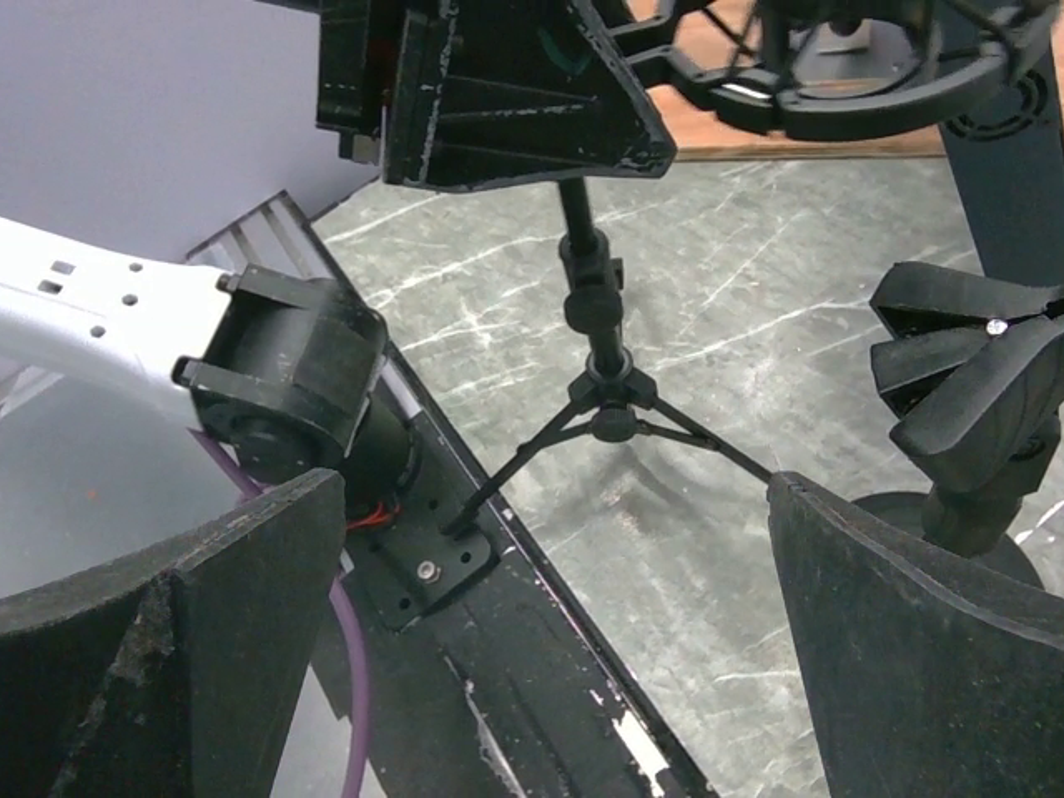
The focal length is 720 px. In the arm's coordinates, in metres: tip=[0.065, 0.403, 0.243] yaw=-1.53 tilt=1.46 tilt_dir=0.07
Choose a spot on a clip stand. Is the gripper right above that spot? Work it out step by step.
Clip stand: pixel (1026, 358)
Going straight down, the gripper lands at: (699, 699)
Gap right in the image ≈ 0.098 m
Gap up in the image ≈ 0.021 m
Image right, in the arm's axes = (cos(yaw), sin(yaw)) = (cos(-1.53), sin(-1.53)) = (0.041, -0.999)
Image up, in the arm's axes = (-sin(yaw), cos(yaw)) = (0.999, 0.041)
Move = gap right · image right + gap up · image up = 0.098 · (0.041, -0.999) + 0.021 · (0.999, 0.041) = (0.025, -0.097) m
Target = tip + move = (0.065, 0.403) + (0.025, -0.097) = (0.090, 0.306) m
Length of the move = √(0.025² + (-0.097)²) = 0.100 m
Lined up (within 0.02 m)? 0.100 ≥ 0.02, so no
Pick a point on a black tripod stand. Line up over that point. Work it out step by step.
Black tripod stand: pixel (602, 391)
Going straight down, the gripper lands at: (699, 699)
Gap right in the image ≈ -0.028 m
Gap up in the image ≈ 0.130 m
Image right, in the arm's axes = (cos(yaw), sin(yaw)) = (cos(-1.53), sin(-1.53)) = (0.041, -0.999)
Image up, in the arm's axes = (-sin(yaw), cos(yaw)) = (0.999, 0.041)
Move = gap right · image right + gap up · image up = -0.028 · (0.041, -0.999) + 0.130 · (0.999, 0.041) = (0.129, 0.033) m
Target = tip + move = (0.065, 0.403) + (0.129, 0.033) = (0.194, 0.436) m
Length of the move = √(0.129² + 0.033²) = 0.133 m
Lined up before the move (within 0.02 m)? 0.133 ≥ 0.02, so no
